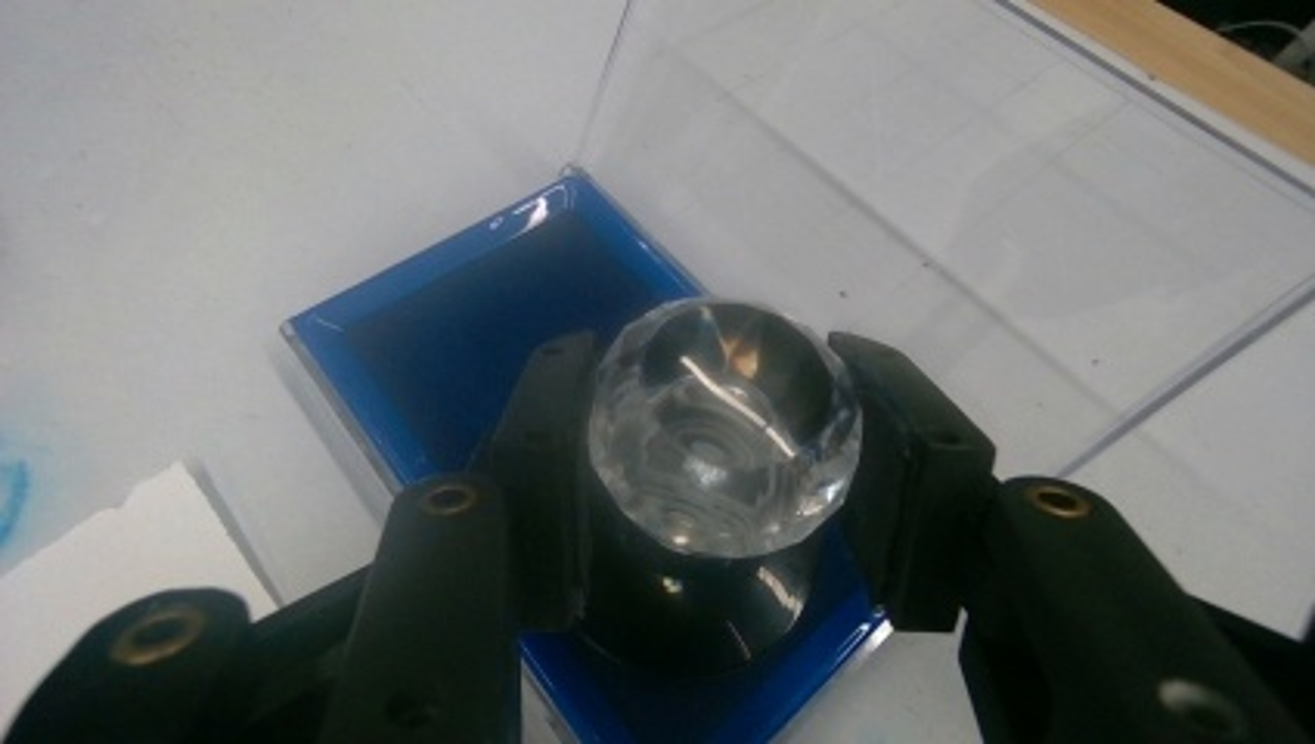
- Tell me how wide the stamp @ 721,407 is.
- 0.031 m
- How far away from the viewer does the stamp @ 721,407 sit?
- 0.086 m
